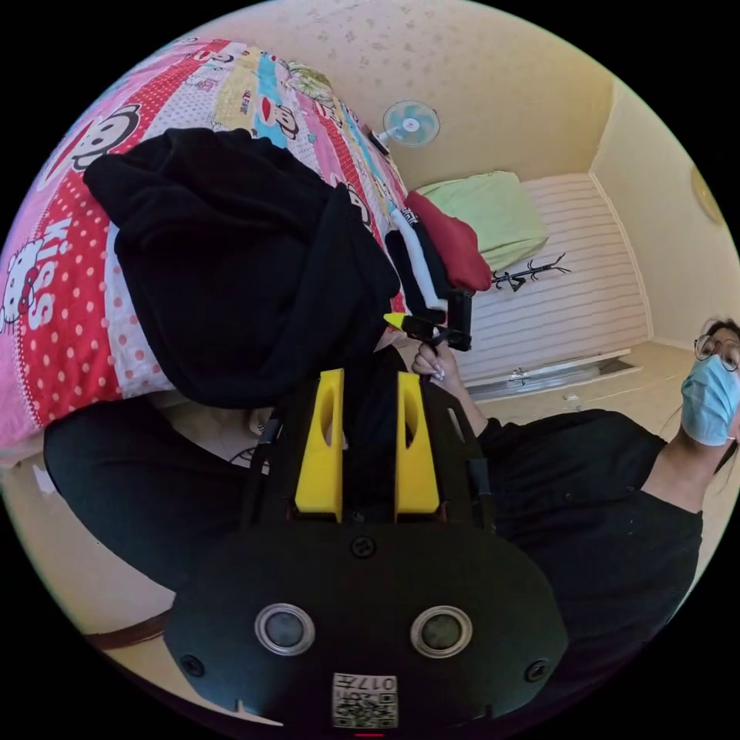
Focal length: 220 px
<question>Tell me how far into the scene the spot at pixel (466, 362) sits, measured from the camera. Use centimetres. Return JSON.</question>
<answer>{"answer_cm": 270}</answer>
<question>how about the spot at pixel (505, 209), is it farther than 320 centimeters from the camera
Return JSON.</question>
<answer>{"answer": false}</answer>
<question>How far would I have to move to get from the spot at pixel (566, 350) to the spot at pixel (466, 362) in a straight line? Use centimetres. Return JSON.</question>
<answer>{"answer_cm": 132}</answer>
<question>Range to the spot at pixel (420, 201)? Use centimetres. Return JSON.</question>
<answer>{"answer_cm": 59}</answer>
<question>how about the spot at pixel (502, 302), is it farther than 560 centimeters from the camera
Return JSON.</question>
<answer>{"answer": false}</answer>
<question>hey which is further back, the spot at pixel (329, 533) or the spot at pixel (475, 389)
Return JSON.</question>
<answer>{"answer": "spot at pixel (475, 389)"}</answer>
